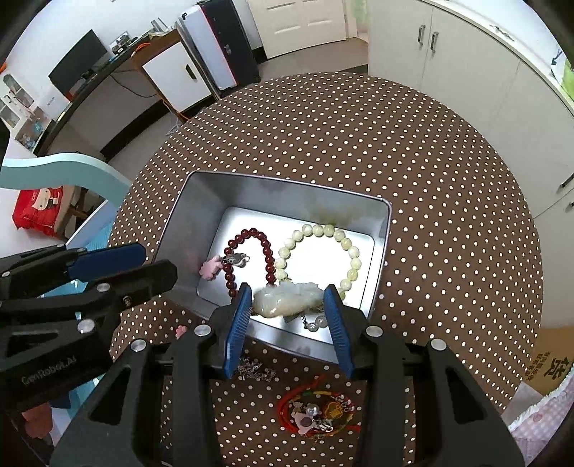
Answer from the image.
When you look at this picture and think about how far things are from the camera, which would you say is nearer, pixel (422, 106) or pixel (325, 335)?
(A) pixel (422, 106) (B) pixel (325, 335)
B

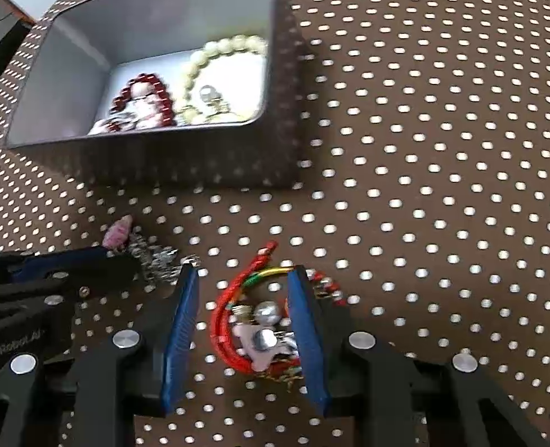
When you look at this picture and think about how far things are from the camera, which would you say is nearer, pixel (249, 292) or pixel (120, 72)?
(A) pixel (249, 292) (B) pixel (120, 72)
A

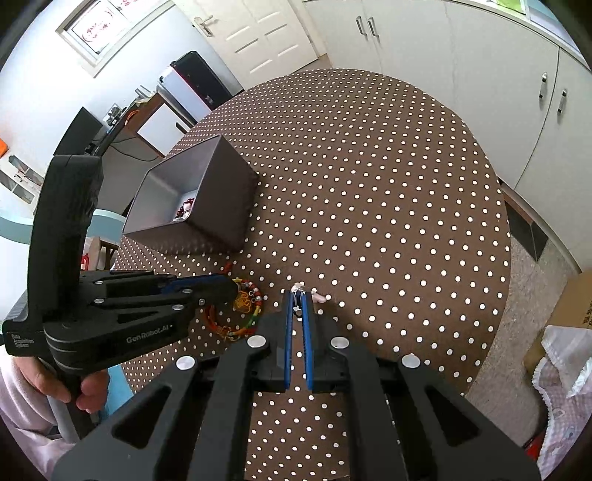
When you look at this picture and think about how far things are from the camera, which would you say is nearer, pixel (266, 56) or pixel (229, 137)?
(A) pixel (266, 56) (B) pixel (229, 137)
B

